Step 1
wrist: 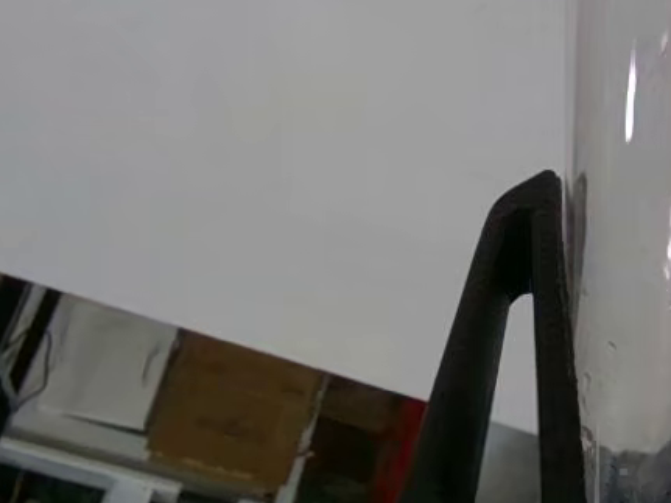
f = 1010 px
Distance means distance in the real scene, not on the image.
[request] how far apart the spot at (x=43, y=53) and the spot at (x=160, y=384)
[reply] roughly 230.0 cm
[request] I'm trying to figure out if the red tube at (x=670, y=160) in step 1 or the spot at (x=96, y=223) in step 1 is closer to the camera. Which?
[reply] the red tube at (x=670, y=160) in step 1
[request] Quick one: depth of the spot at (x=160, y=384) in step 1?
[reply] roughly 253.7 cm
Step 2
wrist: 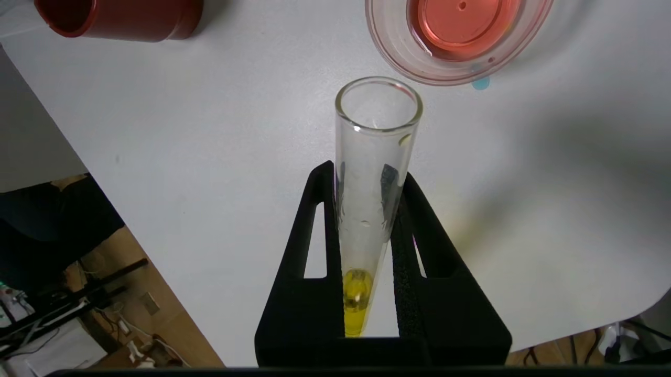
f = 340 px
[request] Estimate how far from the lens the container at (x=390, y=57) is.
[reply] roughly 18.6 cm
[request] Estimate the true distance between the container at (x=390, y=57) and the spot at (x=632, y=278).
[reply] roughly 19.2 cm
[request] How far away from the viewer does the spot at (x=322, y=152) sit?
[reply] roughly 26.8 cm
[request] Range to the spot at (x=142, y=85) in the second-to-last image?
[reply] roughly 29.0 cm
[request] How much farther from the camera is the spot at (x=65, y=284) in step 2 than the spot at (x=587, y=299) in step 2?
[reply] roughly 213.2 cm
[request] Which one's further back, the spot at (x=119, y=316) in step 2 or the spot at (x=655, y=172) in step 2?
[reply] the spot at (x=119, y=316) in step 2
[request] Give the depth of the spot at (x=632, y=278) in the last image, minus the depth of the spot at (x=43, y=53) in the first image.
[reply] -9.3 cm
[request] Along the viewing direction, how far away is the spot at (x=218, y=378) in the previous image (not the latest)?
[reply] roughly 253.9 cm
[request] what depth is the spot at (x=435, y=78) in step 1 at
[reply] roughly 24.3 cm
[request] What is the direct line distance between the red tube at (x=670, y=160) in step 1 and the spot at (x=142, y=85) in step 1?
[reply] roughly 21.3 cm
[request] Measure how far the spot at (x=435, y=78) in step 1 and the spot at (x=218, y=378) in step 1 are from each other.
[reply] roughly 234.1 cm
